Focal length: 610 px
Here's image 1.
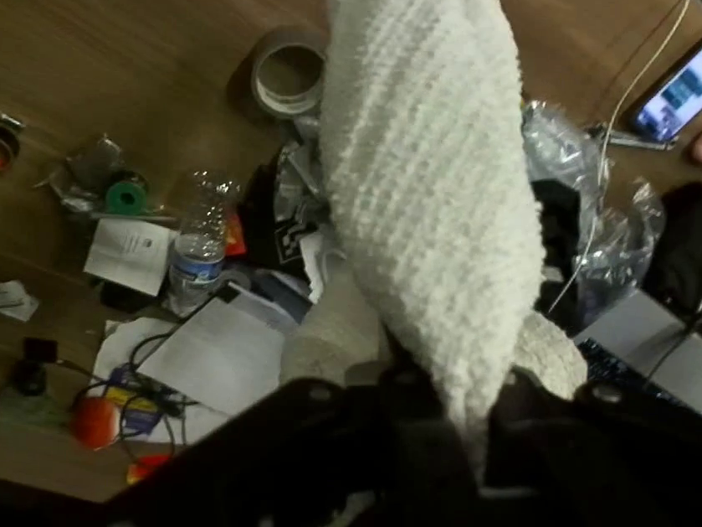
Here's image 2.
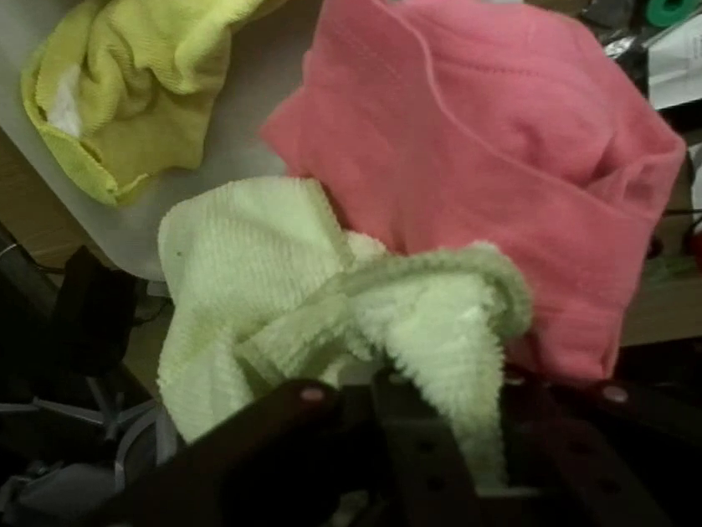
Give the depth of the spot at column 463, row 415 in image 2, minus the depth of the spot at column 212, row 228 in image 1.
-65.9 centimetres
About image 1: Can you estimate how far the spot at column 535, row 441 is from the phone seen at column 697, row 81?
84.1 centimetres
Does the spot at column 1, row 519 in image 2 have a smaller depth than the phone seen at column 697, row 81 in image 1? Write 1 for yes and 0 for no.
0
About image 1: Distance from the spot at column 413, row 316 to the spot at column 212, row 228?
67.6 centimetres
